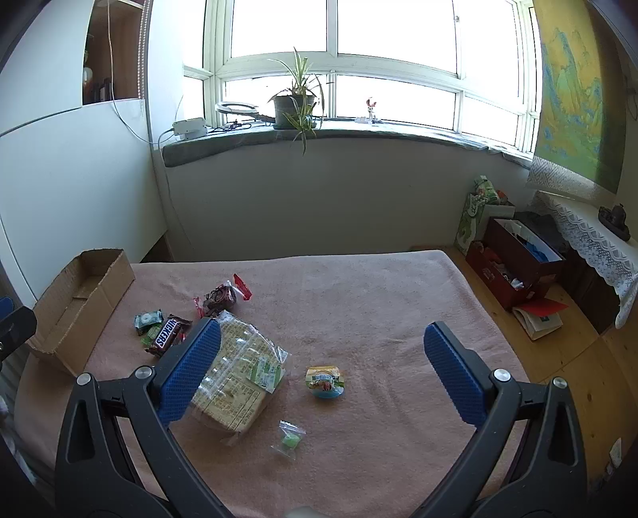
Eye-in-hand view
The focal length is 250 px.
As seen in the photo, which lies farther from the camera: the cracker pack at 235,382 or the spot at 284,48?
spot at 284,48
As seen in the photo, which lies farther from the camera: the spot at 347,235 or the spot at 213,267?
spot at 347,235
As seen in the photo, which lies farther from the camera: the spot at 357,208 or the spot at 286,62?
spot at 286,62
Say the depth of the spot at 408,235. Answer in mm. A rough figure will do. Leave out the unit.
898
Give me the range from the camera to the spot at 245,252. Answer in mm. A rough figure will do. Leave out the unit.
866
